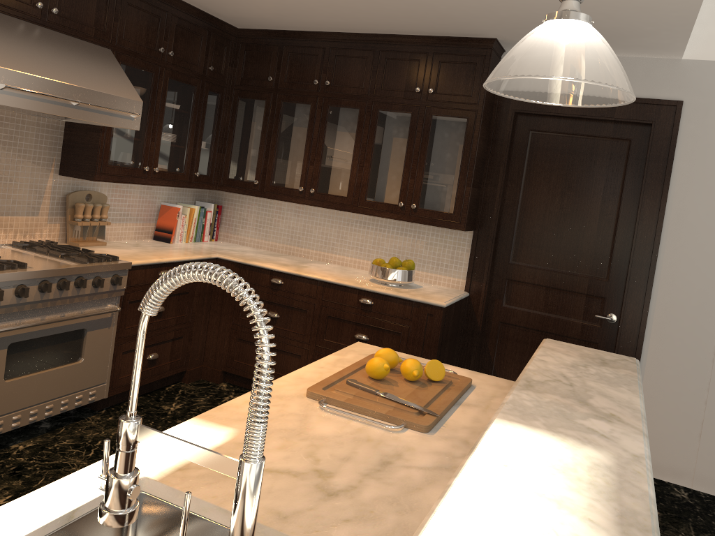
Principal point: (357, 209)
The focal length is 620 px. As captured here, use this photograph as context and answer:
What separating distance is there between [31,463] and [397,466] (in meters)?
2.32

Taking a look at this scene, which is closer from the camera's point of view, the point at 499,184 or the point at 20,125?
the point at 20,125

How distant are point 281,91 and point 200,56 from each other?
0.62 m

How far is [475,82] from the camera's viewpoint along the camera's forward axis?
4.00 metres

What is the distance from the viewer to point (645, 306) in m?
3.84

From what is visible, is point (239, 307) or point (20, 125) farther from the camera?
point (239, 307)

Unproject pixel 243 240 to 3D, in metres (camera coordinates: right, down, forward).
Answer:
(-0.93, 0.25, 5.04)

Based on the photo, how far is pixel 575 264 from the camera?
412 centimetres

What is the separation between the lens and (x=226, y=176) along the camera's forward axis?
15.6 feet

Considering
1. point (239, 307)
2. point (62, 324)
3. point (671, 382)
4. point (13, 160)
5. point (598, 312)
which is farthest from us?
point (239, 307)

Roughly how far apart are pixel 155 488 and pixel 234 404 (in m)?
0.45

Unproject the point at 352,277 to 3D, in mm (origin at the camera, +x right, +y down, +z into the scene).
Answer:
(-31, 462, 4205)

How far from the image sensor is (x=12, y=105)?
2815 millimetres

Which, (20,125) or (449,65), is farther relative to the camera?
(449,65)

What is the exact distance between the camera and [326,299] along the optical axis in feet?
13.3

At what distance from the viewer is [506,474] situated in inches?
41.9

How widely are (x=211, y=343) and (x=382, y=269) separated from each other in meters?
1.39

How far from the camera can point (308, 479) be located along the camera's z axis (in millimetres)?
1329

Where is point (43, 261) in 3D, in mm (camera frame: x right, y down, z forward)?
(-1652, 272, 3245)

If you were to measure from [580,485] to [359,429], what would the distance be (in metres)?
0.69

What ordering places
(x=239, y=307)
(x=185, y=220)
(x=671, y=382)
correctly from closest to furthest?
(x=671, y=382), (x=239, y=307), (x=185, y=220)

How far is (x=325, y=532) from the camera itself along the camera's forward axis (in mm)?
1139

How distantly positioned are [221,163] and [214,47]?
869 mm
